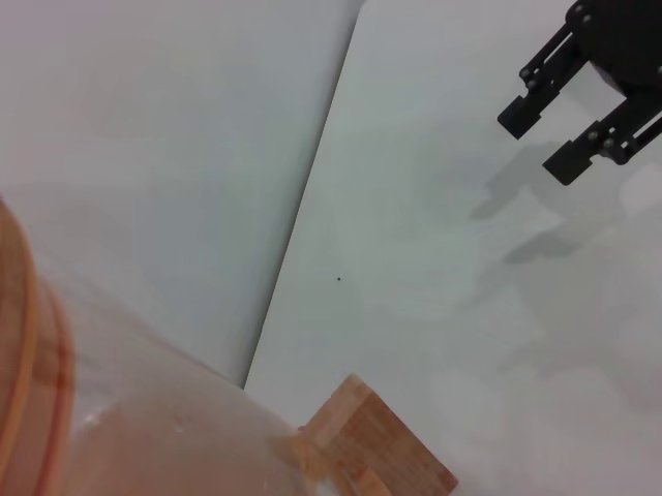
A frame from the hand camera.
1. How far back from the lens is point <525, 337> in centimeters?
39.6
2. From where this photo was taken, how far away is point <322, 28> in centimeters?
62.2
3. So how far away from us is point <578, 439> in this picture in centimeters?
35.3
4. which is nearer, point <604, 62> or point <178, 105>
point <604, 62>
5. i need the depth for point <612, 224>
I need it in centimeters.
41.3
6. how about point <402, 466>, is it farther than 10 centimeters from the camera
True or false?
True
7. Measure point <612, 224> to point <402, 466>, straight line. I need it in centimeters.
22.0
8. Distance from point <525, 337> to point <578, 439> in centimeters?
6.8
